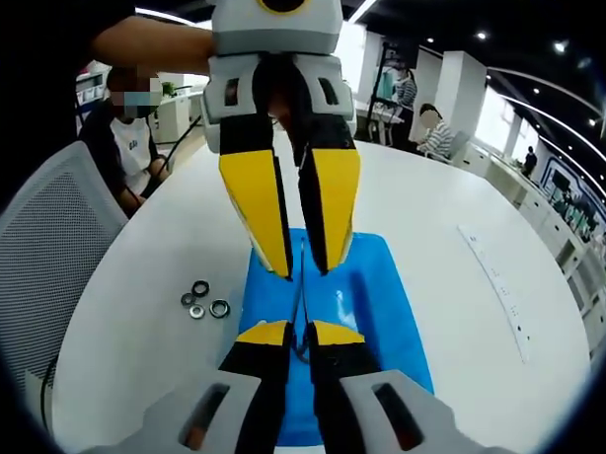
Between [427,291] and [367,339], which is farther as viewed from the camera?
[427,291]

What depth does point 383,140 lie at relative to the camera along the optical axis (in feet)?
6.779

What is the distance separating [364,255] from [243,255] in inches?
5.13

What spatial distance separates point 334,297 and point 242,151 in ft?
0.536

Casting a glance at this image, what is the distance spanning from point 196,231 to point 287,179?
0.193 m

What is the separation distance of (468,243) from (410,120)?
2.145m

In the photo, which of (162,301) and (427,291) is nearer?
(162,301)

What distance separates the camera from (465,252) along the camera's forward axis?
0.274 metres

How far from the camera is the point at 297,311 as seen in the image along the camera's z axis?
0.178 metres

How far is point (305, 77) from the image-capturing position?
0.304ft

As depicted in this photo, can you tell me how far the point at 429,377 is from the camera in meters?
0.089

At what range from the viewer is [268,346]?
0.255 feet

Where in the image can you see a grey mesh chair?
(54, 244)

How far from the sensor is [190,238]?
0.232 meters

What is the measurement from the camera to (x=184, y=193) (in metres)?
0.305

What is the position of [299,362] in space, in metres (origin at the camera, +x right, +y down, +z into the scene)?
(-0.003, 0.107, 0.140)

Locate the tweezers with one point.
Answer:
(299,318)

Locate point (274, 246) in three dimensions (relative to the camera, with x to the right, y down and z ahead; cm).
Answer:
(-0.9, 0.6, 7.0)

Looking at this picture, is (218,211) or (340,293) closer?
(340,293)
